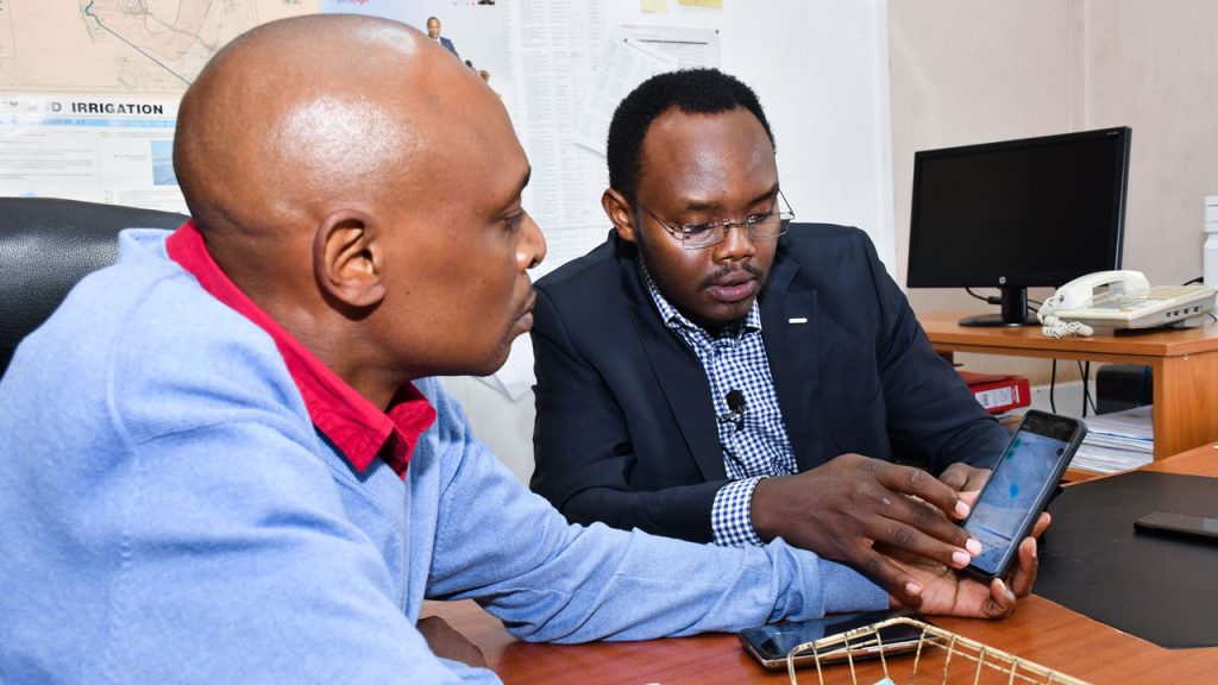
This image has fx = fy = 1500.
70 cm wide hole, the man wearing eyeglasses at 744,358 pass or not
yes
How far does the eyeglasses at 723,226 lie from the point of view of this shot (centimeters)? Digits only.
155
Checking: how far is the man wearing eyeglasses at 744,358 from my camera right now (centimeters)? Digits only.
164
Find the depth of the smartphone in hand at 1019,489. Answer in centimeters. Digits only.
122
